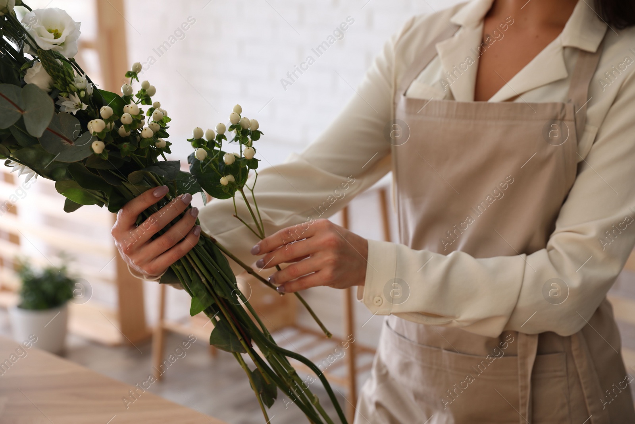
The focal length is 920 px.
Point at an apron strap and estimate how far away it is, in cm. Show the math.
Position in the image: (584, 84)
Opposite edges: (578, 139), (603, 40)
Span in the image = √((603 - 578)² + (139 - 40)²) = 102 px
Actual span ≈ 13.4 cm
Distance from the camera = focal length · actual span / span in the image = 920 · 13.4 / 102 = 120.9 cm
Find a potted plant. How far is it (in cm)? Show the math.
Position in the image: (43, 306)
Opposite edges: (41, 348), (44, 268)
Span in the image = √((44 - 41)² + (348 - 268)²) = 80 px
Actual span ≈ 20.2 cm
Distance from the camera = focal length · actual span / span in the image = 920 · 20.2 / 80 = 232.3 cm
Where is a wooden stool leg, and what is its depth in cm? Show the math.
Position in the image: (158, 335)
Opposite edges: (156, 378), (162, 284)
Span in the image = √((162 - 156)² + (378 - 284)²) = 94 px
Actual span ≈ 22.5 cm
Distance from the camera = focal length · actual span / span in the image = 920 · 22.5 / 94 = 220.2 cm
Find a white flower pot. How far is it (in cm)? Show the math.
Position in the image: (41, 327)
Opposite edges: (10, 318), (65, 332)
Span in the image = √((65 - 10)² + (332 - 318)²) = 57 px
Actual span ≈ 14.3 cm
Distance from the camera = focal length · actual span / span in the image = 920 · 14.3 / 57 = 230.8 cm
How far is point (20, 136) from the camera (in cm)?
101.3
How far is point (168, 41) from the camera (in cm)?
246.3
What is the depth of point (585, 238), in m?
1.152
